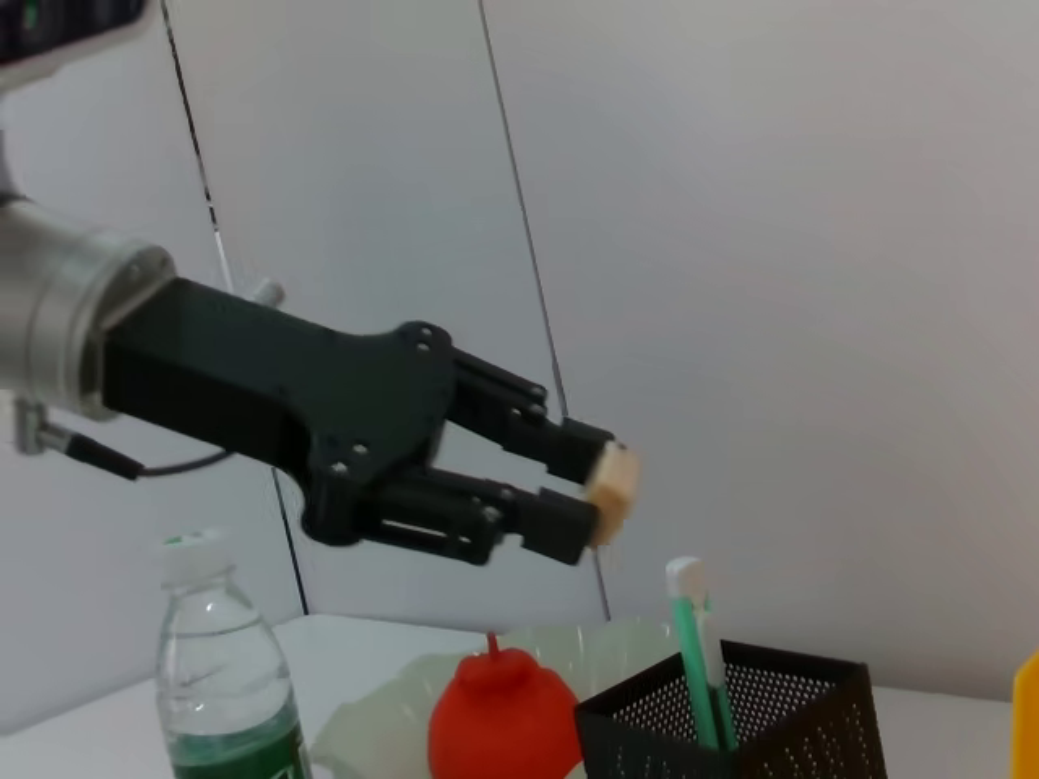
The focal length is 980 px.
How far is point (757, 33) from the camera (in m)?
0.562
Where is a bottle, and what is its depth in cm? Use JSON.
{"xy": [229, 718], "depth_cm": 44.4}
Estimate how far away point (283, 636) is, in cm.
94.4
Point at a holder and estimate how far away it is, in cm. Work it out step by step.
Pixel: (637, 739)
Edges: (577, 710), (874, 710)
Apparent span = 874 - 577 = 297 px
True span ≈ 9.7 cm
Distance = focal length * true span / apparent span = 980 * 9.7 / 297 = 32.0 cm
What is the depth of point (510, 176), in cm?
71.3
